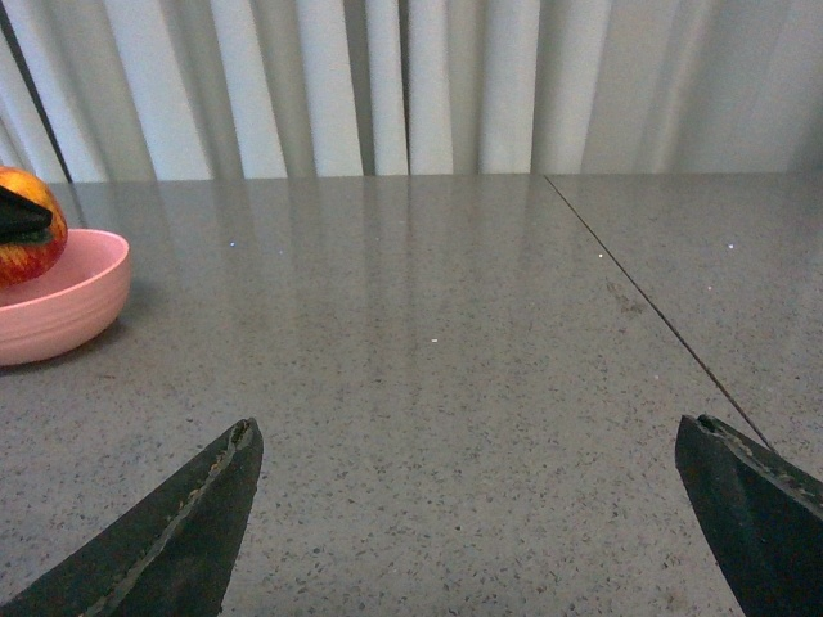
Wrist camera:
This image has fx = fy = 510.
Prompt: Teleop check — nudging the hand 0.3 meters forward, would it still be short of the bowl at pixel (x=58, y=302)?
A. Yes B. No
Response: B

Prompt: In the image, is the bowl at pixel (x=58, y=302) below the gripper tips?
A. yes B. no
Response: B

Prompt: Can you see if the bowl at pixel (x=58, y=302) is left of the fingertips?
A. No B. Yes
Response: B

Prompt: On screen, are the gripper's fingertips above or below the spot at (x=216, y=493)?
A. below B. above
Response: B

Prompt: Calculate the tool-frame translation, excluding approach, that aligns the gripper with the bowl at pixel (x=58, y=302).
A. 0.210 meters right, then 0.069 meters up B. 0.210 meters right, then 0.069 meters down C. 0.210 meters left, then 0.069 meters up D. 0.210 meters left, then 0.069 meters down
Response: D

